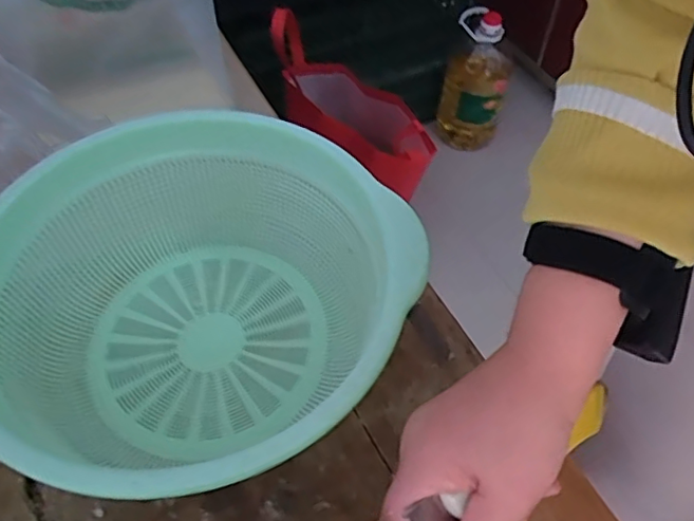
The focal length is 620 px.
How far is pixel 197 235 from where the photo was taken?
0.551 metres

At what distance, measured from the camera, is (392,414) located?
0.483m

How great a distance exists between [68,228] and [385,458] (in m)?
0.297

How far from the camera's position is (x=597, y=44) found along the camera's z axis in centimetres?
29.0

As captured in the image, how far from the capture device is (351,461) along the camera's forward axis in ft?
1.512

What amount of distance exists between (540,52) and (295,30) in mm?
864

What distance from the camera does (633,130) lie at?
0.921 ft

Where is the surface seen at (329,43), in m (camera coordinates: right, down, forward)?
(-0.038, -0.469, 1.322)

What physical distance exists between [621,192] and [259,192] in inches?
12.63

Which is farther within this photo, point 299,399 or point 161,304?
point 161,304

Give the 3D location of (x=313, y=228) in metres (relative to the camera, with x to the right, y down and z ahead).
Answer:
(-0.027, -0.027, 0.516)

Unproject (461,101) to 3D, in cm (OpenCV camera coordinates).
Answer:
(28.8, -39.9, 152.9)

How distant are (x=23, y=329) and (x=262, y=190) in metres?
0.202

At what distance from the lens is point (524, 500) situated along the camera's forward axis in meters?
0.298

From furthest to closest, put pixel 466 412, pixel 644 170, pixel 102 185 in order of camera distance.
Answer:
1. pixel 102 185
2. pixel 466 412
3. pixel 644 170

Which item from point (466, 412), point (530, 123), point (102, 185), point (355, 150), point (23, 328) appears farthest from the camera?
point (530, 123)

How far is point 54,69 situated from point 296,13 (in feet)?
1.715

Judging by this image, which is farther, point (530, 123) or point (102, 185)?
point (530, 123)

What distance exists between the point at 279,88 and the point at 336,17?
0.641ft

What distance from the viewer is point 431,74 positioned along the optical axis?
5.243 ft

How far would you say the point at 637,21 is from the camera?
27.3 centimetres

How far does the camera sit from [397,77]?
1.542 m

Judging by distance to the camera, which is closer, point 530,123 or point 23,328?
point 23,328
